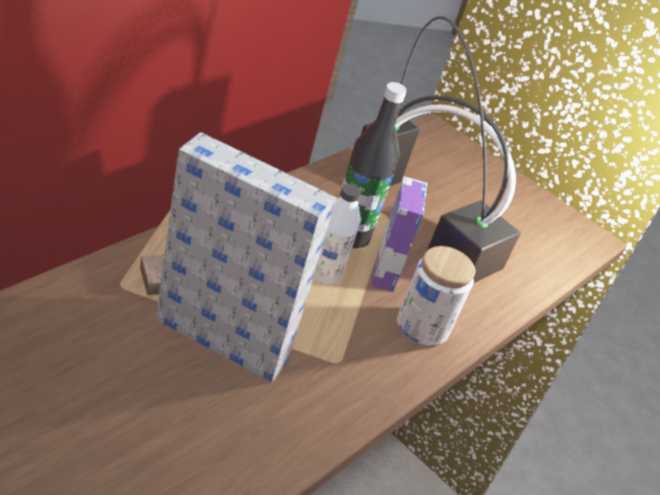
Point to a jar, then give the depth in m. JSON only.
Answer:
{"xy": [435, 295], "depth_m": 1.275}

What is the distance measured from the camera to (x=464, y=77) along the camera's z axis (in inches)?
71.34

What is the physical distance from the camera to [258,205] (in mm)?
1056

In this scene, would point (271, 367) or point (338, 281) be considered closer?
point (271, 367)

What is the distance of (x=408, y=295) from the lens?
1.323m

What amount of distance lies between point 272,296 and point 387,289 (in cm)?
34.0

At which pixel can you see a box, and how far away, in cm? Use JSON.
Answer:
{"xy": [399, 234], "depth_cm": 134.8}

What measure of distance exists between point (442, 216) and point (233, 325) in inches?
17.94

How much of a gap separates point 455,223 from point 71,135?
28.59 inches

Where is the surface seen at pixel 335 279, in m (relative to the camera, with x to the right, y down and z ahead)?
(0.009, 0.053, 1.403)

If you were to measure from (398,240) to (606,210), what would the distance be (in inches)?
21.82

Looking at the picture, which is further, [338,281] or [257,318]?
[338,281]

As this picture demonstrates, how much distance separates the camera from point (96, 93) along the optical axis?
1574 mm

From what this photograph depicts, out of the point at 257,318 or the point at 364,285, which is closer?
the point at 257,318

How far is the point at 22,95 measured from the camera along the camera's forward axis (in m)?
1.454

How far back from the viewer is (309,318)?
133.5cm

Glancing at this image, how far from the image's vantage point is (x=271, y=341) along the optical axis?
3.856 feet

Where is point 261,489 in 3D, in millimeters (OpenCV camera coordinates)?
(-87, 307, 1086)

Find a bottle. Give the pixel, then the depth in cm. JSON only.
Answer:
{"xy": [339, 236], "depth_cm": 133.8}

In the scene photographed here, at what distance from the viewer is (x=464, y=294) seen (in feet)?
4.213
